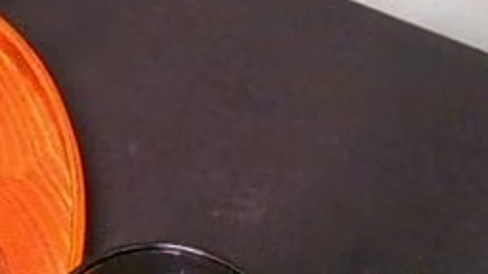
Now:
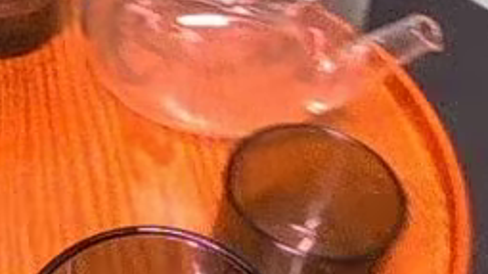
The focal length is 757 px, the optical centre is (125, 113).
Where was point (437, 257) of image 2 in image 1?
[61, 267]
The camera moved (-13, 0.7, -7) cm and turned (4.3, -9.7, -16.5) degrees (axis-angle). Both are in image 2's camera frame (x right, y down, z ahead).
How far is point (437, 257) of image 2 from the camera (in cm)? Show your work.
Same point in image 1: (61, 267)
Lens distortion: small
With the camera's turn undone = (61, 267) rotated by (-4.3, 9.7, 16.5) degrees = (138, 319)
Shift in x = 138 - 437 = -299 px
Pixels from centre = 138 - 125 = 13 px
Depth = (focal length * move right - pixels from centre * move ahead) / shift = (757 * (-13) - 13 * (-7)) / (-299) = (-9841 - (-91)) / (-299) = -9750 / (-299) = 32.6 cm
